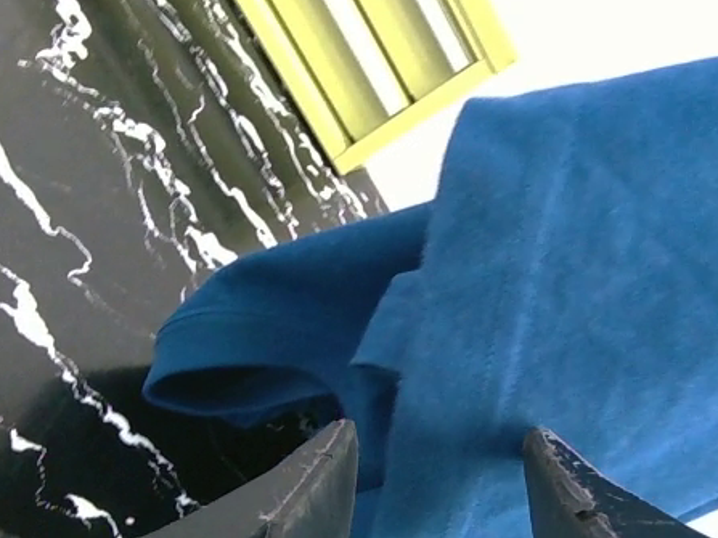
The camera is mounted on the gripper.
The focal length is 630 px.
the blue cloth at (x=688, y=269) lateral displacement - Right: 6.1 centimetres.
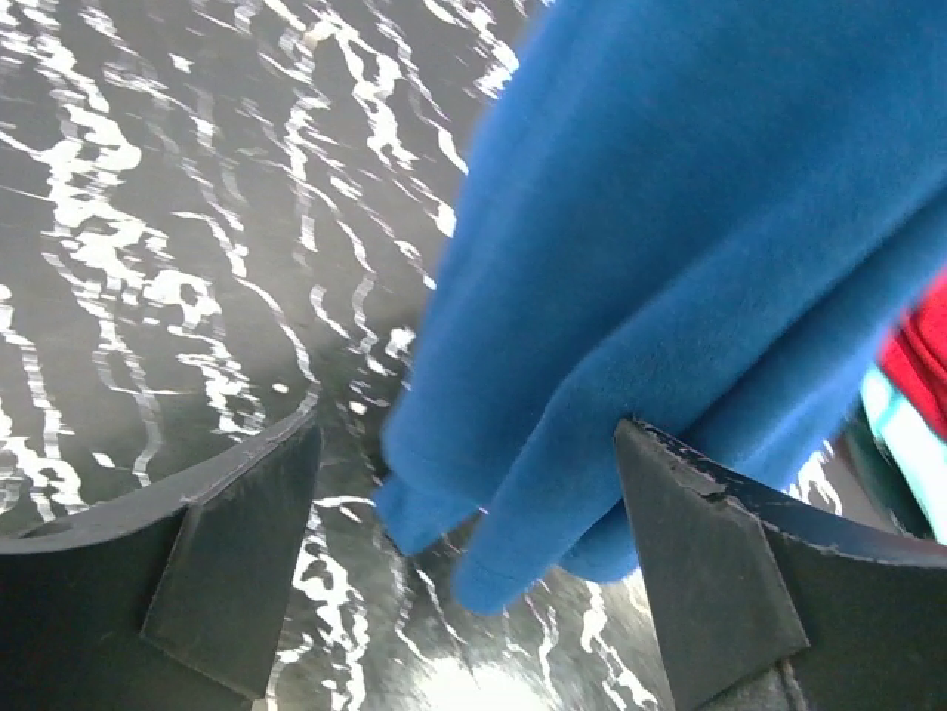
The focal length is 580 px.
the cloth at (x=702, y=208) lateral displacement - Right: 5.2 centimetres.
